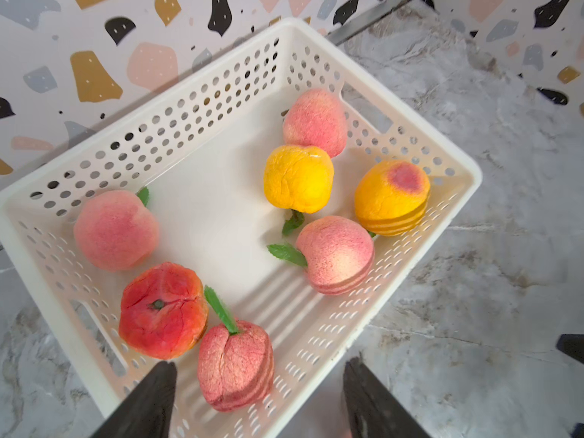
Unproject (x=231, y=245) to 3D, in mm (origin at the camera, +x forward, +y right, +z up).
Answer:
(270, -66, -27)

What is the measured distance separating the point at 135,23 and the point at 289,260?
253 millimetres

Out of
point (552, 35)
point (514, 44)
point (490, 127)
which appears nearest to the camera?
point (490, 127)

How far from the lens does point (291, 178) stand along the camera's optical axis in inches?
9.51

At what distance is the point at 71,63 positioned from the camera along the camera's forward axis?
0.206 meters

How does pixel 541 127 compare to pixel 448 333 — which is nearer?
pixel 448 333

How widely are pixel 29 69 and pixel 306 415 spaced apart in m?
0.363

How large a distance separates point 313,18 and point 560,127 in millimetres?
384

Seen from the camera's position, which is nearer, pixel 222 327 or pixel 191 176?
pixel 222 327

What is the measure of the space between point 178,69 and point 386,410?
13.34 inches

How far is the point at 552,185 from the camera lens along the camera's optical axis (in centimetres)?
38.3

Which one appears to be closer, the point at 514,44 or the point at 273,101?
the point at 273,101

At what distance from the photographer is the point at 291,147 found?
250 mm

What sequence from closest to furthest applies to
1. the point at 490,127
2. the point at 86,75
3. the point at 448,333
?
the point at 86,75
the point at 448,333
the point at 490,127

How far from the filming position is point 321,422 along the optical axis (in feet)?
0.761

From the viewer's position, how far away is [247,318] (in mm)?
248

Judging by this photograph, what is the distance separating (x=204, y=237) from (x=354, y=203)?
16.7cm

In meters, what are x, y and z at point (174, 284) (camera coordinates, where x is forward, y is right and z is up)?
(0.189, -0.092, -0.048)

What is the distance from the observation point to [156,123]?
234 mm

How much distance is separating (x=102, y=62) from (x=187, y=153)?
109mm

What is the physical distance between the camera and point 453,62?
17.28 inches

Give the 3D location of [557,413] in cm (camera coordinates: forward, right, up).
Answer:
(27.8, 25.6, -17.8)

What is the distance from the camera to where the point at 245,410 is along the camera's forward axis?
20.5cm
